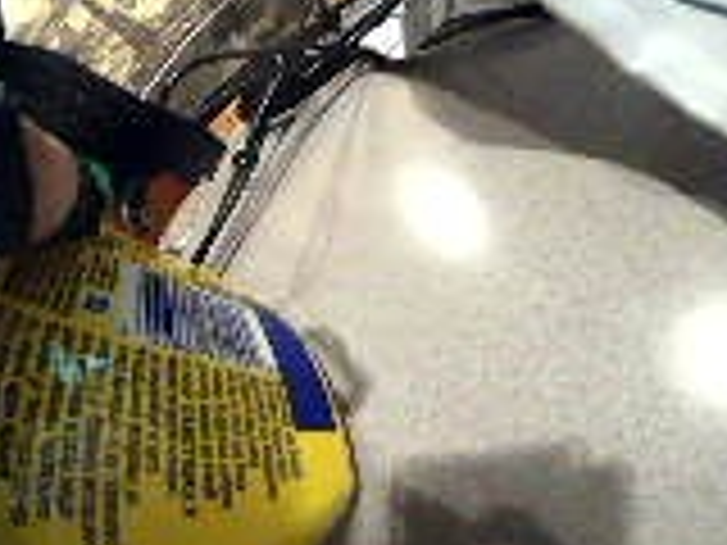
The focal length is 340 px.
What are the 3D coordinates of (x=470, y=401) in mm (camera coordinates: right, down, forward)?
(19, 23, 57)

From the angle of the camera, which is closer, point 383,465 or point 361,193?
point 383,465

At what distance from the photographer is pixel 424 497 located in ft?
0.180

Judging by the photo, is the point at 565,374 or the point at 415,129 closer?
the point at 565,374

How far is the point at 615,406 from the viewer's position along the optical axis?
40mm

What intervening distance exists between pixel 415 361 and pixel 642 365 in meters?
0.043

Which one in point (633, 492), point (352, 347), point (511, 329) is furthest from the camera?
point (352, 347)

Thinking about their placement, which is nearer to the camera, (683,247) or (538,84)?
(683,247)

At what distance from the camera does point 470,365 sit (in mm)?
60

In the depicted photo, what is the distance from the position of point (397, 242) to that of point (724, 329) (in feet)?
0.236

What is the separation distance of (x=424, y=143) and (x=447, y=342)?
0.199ft

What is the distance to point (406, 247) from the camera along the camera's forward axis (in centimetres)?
8.5

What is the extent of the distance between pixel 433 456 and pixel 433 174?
0.068 m

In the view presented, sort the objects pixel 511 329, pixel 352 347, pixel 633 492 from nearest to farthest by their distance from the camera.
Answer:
1. pixel 633 492
2. pixel 511 329
3. pixel 352 347

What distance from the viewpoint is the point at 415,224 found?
0.086 metres

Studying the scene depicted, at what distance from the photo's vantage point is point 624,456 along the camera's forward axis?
36 millimetres

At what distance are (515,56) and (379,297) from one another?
0.078 meters

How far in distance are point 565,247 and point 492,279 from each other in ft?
0.050

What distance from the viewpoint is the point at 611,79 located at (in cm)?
5.8

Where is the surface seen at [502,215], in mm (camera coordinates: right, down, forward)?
(29, -13, 68)

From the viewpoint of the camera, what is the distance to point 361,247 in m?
0.098

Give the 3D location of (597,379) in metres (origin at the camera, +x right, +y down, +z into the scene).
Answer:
(0.036, 0.016, 0.043)

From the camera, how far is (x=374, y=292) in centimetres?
8.7
